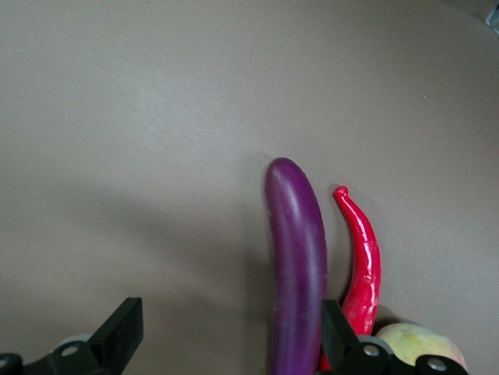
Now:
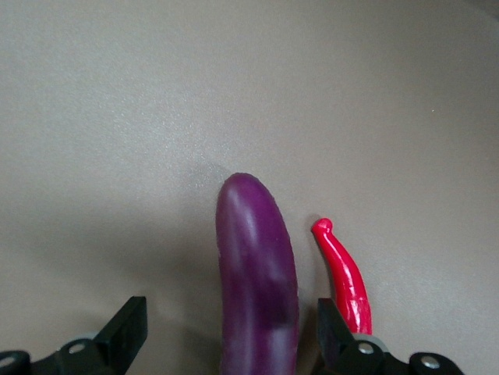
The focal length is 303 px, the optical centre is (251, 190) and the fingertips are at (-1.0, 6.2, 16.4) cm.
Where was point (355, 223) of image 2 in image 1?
[365, 188]
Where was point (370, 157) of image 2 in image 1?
[375, 138]
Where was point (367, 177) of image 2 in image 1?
[373, 153]
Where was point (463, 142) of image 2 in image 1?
[450, 120]
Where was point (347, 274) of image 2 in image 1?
[361, 226]
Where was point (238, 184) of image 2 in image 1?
[280, 166]
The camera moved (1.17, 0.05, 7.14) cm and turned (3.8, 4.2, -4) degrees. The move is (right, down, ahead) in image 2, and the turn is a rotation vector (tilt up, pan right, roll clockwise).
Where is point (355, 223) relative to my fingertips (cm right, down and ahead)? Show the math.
Match in image 1: (365, 188)
Lens distortion: small
Without the rotation = (365, 188) rotated by (-3.8, -4.2, 4) degrees = (340, 215)
Parallax in x = 340 - 355 = -15 px
Pixels from centre = 340 - 251 = 89 px
Depth = (focal length * move right - pixels from centre * move ahead) / parallax = (303 * 1.17 - 89 * 7.14) / (-15) = (354.51 - 635.46) / (-15) = -280.95 / (-15) = 18.7 cm
Right of the camera = (x - centre x) * depth / focal length = (355 - 251) * 18.7 / 303 = 6.4 cm
Down from the camera = (y - centre y) * depth / focal length = (223 - 190) * 18.7 / 303 = 2.0 cm
Offset = (right, down, depth) - fingertips = (6.4, 2.0, 18.7) - (-1.0, 6.2, 16.4) = (7.4, -4.2, 2.3) cm
Is that point where the fingertips would close? no
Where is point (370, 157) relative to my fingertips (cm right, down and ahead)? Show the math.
Match in image 1: (375, 138)
Lens distortion: small
Without the rotation = (375, 138) rotated by (-3.8, -4.2, 4) degrees = (351, 167)
Parallax in x = 351 - 370 = -19 px
Pixels from centre = 351 - 251 = 100 px
Depth = (focal length * move right - pixels from centre * move ahead) / parallax = (303 * 1.17 - 100 * 7.14) / (-19) = (354.51 - 714) / (-19) = -359.49 / (-19) = 18.9 cm
Right of the camera = (x - centre x) * depth / focal length = (370 - 251) * 18.9 / 303 = 7.4 cm
Down from the camera = (y - centre y) * depth / focal length = (157 - 190) * 18.9 / 303 = -2.1 cm
Offset = (right, down, depth) - fingertips = (7.4, -2.1, 18.9) - (-1.0, 6.2, 16.4) = (8.4, -8.3, 2.5) cm
Is that point where the fingertips would close? no
